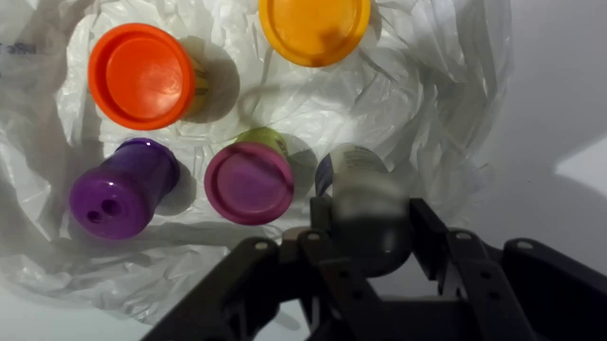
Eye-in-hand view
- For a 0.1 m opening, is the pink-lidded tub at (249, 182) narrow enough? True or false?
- True
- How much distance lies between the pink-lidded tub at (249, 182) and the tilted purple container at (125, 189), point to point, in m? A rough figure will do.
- 0.07 m
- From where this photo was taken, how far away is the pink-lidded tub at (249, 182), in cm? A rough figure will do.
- 20 cm
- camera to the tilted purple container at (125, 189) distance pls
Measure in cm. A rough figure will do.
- 20 cm
